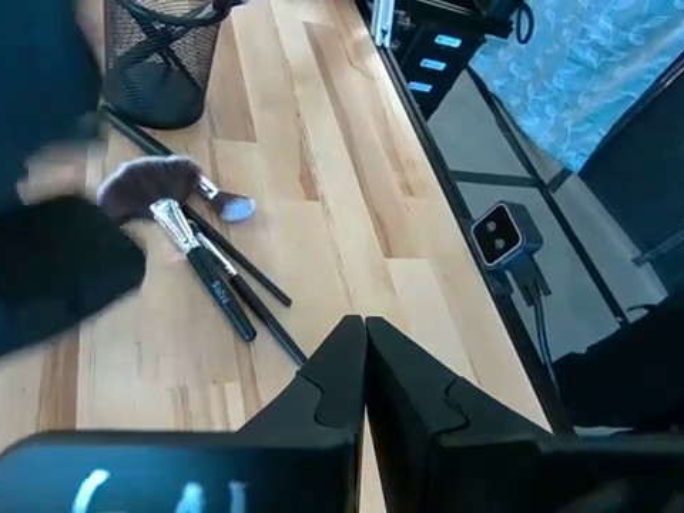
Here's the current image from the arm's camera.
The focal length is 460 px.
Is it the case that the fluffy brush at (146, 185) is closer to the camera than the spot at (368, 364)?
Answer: nope
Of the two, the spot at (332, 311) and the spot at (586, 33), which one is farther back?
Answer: the spot at (586, 33)
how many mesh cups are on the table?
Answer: There is one mesh cup on the table.
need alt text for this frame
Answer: A dark gripper reaches over a light wooden table where makeup brushes lie near a black mesh cup.
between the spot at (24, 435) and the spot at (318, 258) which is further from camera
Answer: the spot at (318, 258)
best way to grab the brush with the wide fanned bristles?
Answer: Grip it by the dark handle and keep the jaws off the soft bristles.
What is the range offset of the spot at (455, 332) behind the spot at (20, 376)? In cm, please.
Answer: 13cm
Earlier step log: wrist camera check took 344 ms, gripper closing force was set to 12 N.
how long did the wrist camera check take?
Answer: 344 ms
